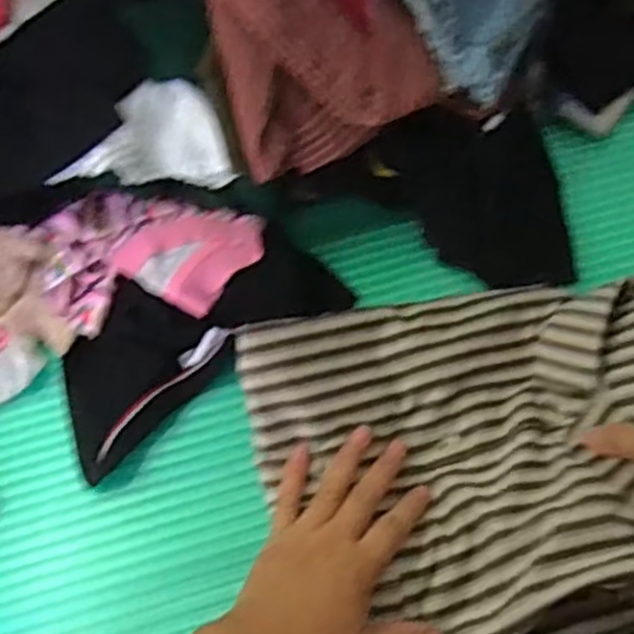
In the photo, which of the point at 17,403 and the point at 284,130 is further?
the point at 17,403

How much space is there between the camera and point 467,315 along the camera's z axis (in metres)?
0.54

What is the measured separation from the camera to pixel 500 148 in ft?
1.91

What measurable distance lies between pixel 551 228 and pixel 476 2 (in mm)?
185

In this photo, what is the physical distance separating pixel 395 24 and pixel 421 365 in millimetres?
249

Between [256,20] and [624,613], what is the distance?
1.478 ft

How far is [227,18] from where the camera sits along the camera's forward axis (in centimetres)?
51.2

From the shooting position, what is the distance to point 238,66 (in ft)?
1.70

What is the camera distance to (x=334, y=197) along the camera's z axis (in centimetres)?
63.7

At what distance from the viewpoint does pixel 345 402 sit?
0.53 metres

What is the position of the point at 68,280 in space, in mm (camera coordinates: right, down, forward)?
(-188, -29, 568)

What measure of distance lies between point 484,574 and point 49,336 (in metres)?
0.36

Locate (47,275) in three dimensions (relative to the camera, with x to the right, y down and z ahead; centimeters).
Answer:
(-20.2, -3.2, 56.4)

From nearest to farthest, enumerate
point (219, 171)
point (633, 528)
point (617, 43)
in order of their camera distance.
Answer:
point (633, 528) → point (219, 171) → point (617, 43)

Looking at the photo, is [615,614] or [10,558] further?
[10,558]

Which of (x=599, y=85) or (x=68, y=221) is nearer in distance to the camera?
(x=68, y=221)

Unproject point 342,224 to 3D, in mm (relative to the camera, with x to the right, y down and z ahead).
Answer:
(22, -81, 641)

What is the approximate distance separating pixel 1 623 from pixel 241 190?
0.34m

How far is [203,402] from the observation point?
58.4 centimetres

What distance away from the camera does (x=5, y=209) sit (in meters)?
0.52

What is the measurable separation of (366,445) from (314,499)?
0.05 m

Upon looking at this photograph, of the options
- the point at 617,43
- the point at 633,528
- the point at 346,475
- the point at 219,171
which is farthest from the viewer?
the point at 617,43

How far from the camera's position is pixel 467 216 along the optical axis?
59.7cm
